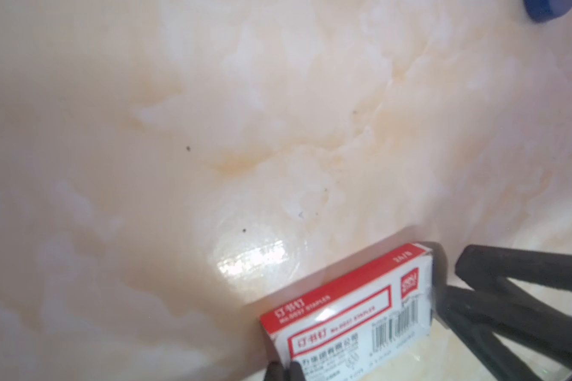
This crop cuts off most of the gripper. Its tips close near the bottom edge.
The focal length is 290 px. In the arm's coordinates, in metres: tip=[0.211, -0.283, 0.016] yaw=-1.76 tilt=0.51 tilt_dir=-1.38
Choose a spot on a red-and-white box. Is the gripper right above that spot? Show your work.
Red-and-white box: at (357, 320)
Spot straight below the gripper: (267, 358)
Error right in the image ~ 0.029 m
Error up in the image ~ 0.013 m
Image right, in the arm's axes = (cos(yaw), sin(yaw)) = (cos(-1.76), sin(-1.76)) = (-0.188, -0.982)
Image up, in the arm's axes = (-sin(yaw), cos(yaw)) = (0.982, -0.188)
Move = error right * image right + error up * image up = 0.029 * (-0.188, -0.982) + 0.013 * (0.982, -0.188) = (0.007, -0.031) m
Goal = tip + move = (0.211, -0.283) + (0.007, -0.031) = (0.218, -0.314) m
Length of the move = sqrt(0.007**2 + (-0.031)**2) = 0.032 m
Lined up (within 0.02 m)? 0.032 >= 0.02, so no
